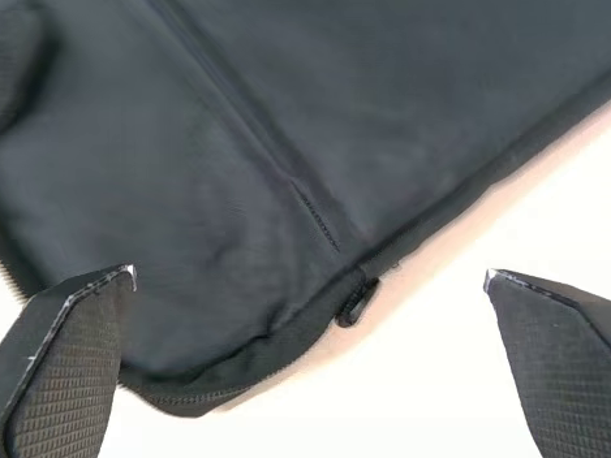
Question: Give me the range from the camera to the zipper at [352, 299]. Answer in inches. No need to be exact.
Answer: 7 inches

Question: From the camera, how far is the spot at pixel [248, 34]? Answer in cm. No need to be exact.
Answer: 20 centimeters

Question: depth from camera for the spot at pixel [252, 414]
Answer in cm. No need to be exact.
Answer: 17 centimeters

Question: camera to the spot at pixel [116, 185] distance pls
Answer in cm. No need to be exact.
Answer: 19 centimeters

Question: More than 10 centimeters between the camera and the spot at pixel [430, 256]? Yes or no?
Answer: yes

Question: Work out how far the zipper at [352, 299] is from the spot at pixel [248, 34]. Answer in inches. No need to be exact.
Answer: 4 inches

